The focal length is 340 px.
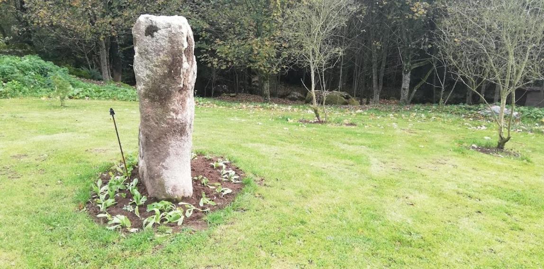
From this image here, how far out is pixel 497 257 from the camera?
3.60 metres

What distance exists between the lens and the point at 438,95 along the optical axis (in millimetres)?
25078

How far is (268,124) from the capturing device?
34.0 ft

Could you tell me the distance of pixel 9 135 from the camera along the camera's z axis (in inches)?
276

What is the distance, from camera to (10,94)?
12.5 meters

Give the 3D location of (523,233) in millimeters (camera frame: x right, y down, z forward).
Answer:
(3061, 1207, 4098)

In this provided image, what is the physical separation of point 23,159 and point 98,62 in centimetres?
2218

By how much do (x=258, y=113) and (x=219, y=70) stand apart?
13262 mm

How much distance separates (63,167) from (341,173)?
4.53 m

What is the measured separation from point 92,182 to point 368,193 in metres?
4.02

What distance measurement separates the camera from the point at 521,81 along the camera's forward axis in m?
9.62

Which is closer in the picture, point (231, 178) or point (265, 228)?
point (265, 228)

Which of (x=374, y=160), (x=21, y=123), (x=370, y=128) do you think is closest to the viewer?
(x=374, y=160)

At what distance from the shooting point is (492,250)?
146 inches

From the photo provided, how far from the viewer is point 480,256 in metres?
3.60

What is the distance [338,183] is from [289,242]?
191cm

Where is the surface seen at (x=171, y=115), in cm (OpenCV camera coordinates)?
(-120, -22, 405)

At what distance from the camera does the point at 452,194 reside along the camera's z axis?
17.0 ft

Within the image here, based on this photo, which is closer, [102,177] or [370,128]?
[102,177]

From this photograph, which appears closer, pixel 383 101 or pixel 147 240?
pixel 147 240

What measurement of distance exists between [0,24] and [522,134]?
104 ft

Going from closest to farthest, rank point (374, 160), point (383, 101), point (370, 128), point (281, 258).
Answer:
point (281, 258), point (374, 160), point (370, 128), point (383, 101)

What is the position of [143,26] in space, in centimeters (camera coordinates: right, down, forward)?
(-148, -125, 390)
